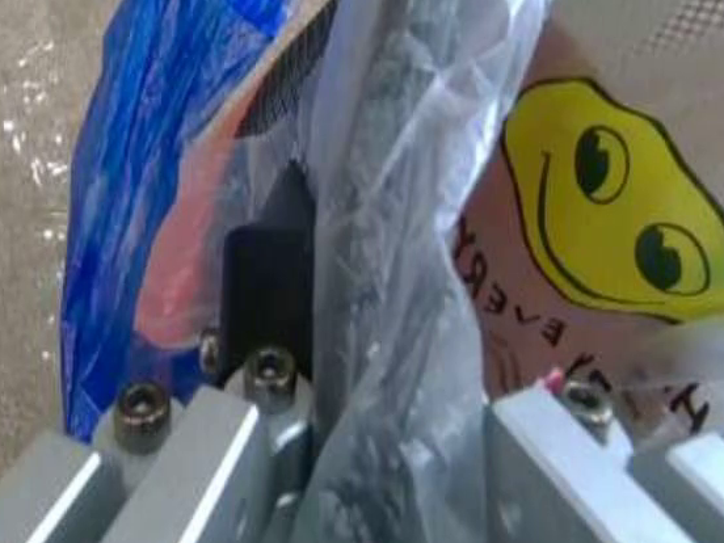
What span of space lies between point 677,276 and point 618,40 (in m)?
0.059

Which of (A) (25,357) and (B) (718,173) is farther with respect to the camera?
(A) (25,357)

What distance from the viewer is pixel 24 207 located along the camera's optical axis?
0.405 meters

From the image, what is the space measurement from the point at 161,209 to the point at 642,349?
0.533ft

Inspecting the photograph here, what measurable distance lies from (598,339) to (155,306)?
0.507 feet

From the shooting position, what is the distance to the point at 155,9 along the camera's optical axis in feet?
0.499

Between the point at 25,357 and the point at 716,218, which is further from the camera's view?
the point at 25,357

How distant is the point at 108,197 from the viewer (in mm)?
164

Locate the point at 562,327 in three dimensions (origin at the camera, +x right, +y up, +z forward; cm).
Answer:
(6.9, -1.4, 24.3)

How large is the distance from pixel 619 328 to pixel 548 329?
0.023 metres

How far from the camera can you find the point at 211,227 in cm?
14.9

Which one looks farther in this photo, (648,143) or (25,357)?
(25,357)

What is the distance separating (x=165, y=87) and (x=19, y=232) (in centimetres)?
30.8

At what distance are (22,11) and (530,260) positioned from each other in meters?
0.398

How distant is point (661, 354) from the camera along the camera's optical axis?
0.228 m

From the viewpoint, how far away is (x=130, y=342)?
0.527ft

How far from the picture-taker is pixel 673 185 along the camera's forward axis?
21.4 centimetres

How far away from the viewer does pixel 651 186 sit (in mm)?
217

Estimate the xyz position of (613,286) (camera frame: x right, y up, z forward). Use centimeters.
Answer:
(8.2, -0.3, 23.1)

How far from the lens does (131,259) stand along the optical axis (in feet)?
0.524

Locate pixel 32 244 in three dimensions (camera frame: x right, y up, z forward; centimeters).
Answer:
(-22.1, 1.3, 40.3)
